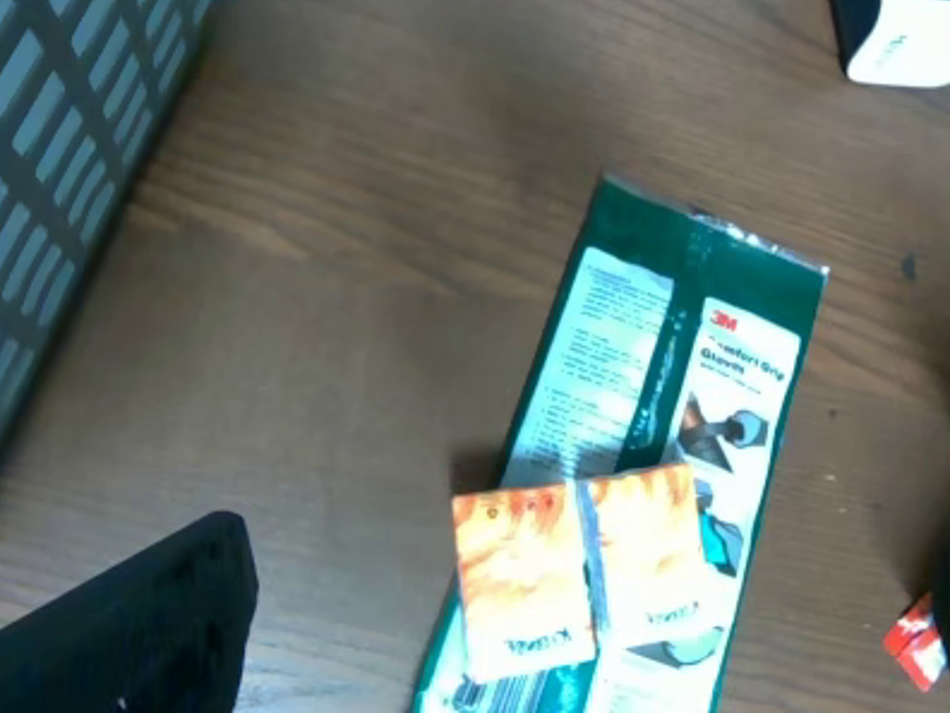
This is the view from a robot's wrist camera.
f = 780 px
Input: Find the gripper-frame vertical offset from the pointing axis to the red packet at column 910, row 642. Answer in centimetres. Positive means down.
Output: 27.6
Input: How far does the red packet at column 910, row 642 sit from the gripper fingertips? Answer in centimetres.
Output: 38.7
